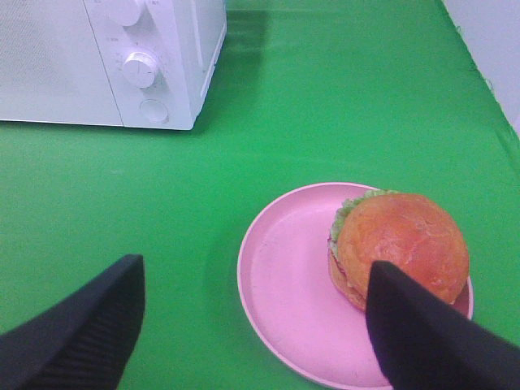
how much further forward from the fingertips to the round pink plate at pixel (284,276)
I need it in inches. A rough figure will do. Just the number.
9
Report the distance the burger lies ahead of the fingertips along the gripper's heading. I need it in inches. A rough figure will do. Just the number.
7
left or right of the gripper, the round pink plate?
right
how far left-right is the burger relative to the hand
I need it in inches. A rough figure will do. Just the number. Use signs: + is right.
4
